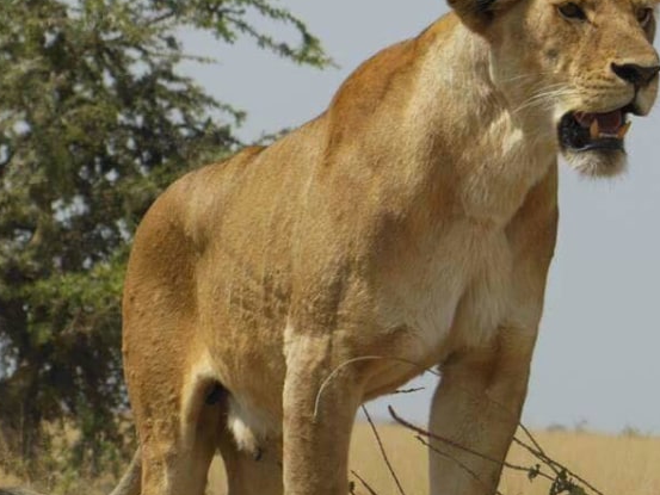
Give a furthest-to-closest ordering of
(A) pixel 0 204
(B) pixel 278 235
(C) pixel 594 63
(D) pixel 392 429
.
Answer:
(D) pixel 392 429 > (A) pixel 0 204 > (B) pixel 278 235 > (C) pixel 594 63

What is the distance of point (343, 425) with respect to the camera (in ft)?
32.6

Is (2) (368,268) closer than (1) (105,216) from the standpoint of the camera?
Yes

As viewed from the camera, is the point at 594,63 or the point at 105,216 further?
the point at 105,216

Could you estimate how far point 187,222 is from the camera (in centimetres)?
1224

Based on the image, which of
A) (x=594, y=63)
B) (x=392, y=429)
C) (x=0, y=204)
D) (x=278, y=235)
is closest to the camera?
(x=594, y=63)

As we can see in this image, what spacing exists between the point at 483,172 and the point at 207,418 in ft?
9.10

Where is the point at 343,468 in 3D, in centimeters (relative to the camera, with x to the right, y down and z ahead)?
(4, 62, 1009)

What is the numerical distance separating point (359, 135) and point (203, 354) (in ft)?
6.02

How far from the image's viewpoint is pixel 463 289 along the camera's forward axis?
383 inches

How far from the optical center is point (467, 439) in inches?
403

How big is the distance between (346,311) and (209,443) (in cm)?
258

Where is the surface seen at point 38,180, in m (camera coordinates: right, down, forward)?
(-2.07, -0.48, 25.71)

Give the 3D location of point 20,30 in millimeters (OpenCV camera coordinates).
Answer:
(-2301, -1617, 26905)

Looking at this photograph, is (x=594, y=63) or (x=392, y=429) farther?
(x=392, y=429)

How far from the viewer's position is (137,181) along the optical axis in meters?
26.5

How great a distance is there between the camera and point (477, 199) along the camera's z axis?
965 centimetres

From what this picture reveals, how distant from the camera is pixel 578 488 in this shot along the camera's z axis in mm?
9832

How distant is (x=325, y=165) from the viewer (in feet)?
34.1

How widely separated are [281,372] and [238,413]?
969mm

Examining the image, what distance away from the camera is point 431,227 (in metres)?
9.67

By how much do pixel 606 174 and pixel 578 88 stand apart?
0.90 ft

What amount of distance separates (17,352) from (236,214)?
52.0 feet
